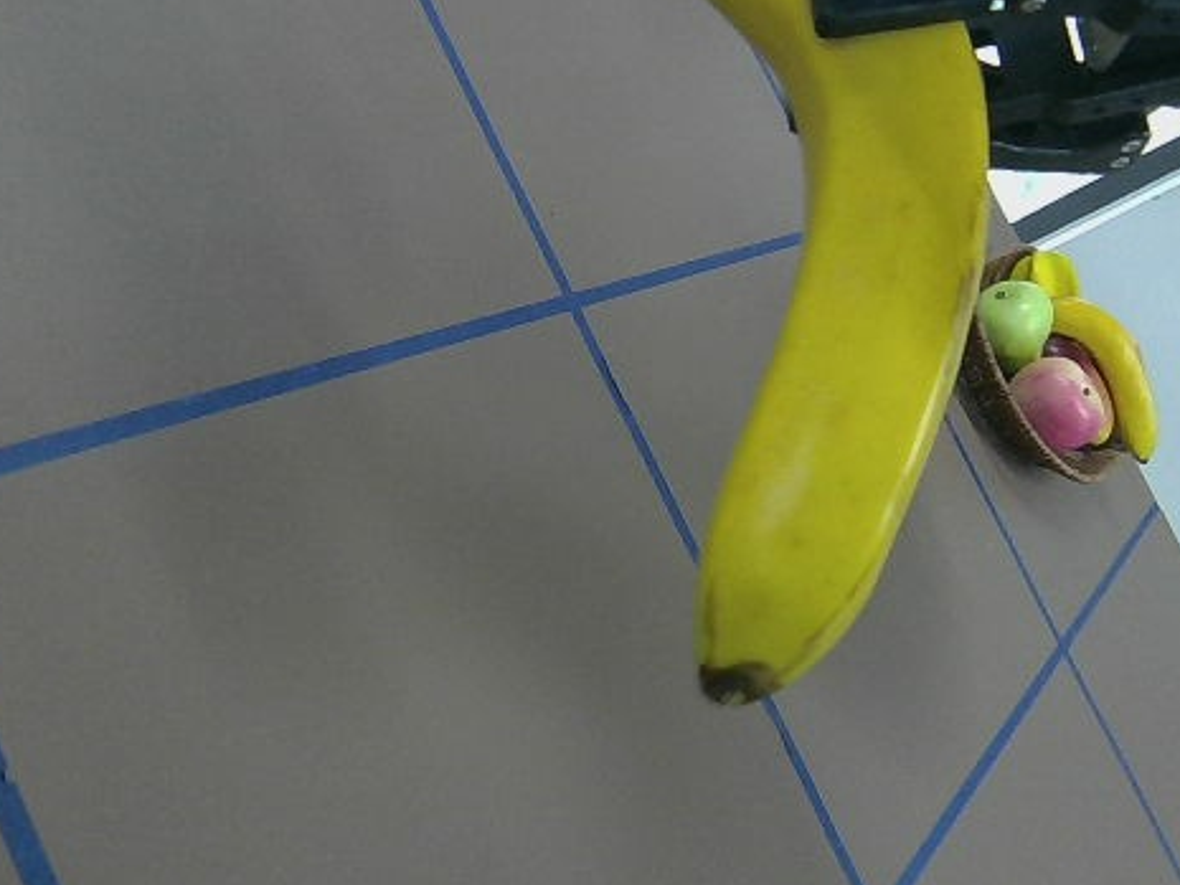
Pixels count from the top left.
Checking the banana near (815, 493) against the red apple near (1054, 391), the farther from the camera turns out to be the red apple.
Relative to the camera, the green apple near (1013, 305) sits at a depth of 105 centimetres.
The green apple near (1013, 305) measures 6 centimetres across.
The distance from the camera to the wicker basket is 102 centimetres.
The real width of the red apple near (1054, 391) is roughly 6 centimetres.
